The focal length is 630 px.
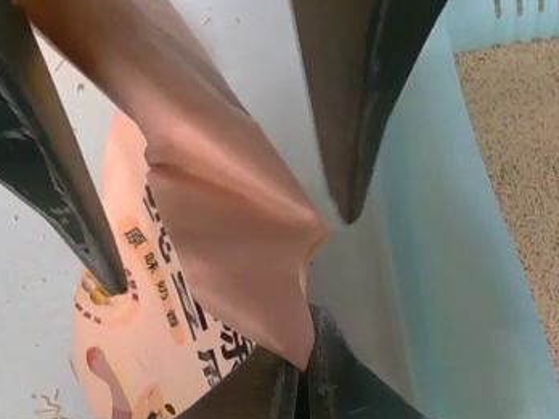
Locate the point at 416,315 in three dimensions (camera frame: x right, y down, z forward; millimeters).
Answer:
(68, 53, 307)

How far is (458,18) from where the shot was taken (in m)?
0.34

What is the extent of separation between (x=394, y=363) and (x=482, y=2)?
220mm

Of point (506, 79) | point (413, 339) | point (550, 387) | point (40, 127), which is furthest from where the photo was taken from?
point (506, 79)

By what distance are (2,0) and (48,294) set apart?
307 millimetres

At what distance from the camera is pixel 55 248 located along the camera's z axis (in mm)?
398

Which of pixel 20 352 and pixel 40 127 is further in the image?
pixel 20 352

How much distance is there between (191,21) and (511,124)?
0.750ft

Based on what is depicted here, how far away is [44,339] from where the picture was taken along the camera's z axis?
1.263 ft

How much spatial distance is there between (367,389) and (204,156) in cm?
5.8

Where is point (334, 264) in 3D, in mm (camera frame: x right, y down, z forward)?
(36, 36, 406)

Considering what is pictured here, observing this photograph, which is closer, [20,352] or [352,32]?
[352,32]

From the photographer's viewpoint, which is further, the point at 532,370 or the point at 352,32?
the point at 532,370

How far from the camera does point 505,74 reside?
43.5 cm

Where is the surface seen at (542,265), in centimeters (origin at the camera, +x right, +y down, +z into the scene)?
(17.4, 3.7, 40.6)

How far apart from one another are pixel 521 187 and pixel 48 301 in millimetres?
314

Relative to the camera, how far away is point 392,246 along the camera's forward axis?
1.031 ft

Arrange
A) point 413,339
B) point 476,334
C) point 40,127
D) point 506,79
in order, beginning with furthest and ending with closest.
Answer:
point 506,79 > point 413,339 > point 476,334 > point 40,127

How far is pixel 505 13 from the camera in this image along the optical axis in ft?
1.13

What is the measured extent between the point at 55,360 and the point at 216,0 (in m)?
0.26

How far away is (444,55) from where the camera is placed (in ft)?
1.02

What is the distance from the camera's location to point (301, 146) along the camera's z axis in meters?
0.42

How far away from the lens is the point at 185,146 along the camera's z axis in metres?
0.13
